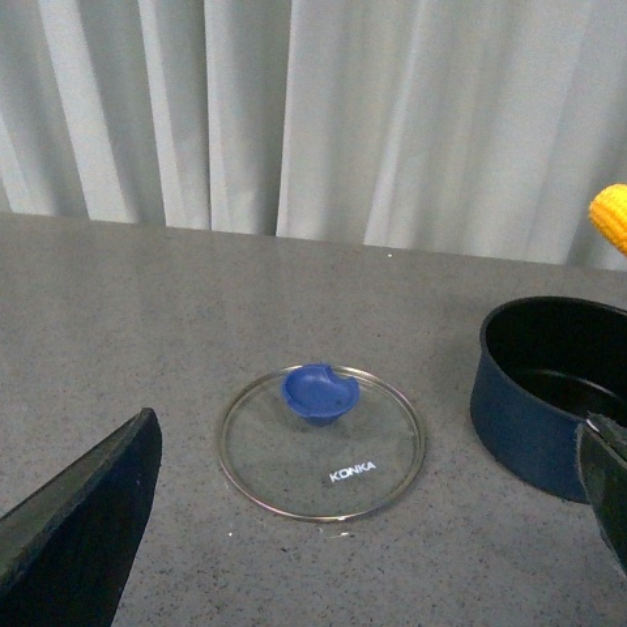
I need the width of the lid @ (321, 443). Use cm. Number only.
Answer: 11.6
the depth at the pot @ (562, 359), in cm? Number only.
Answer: 48.1
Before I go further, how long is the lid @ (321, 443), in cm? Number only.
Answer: 16.6
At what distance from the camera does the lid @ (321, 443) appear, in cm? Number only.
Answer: 42.3
